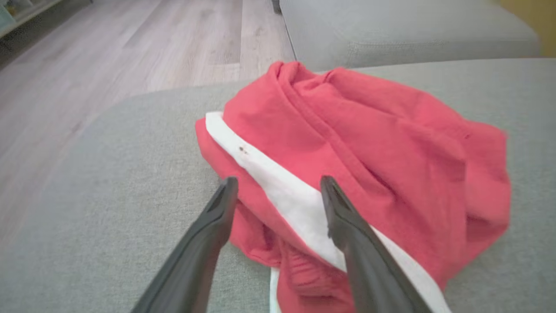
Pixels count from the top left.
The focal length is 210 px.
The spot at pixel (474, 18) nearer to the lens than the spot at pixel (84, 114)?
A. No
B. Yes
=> B
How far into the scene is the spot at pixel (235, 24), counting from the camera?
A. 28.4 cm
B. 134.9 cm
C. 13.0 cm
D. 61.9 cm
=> B
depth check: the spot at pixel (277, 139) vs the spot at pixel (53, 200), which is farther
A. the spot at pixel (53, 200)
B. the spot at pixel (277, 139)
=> A
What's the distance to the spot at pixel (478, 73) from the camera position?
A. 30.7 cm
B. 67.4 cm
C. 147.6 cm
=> A
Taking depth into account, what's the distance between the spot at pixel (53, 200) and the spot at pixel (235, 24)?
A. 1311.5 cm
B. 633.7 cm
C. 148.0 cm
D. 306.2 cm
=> C
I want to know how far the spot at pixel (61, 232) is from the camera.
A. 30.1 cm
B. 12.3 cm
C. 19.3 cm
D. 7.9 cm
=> C
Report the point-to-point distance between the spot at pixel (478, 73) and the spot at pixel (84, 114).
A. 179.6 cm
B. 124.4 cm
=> B
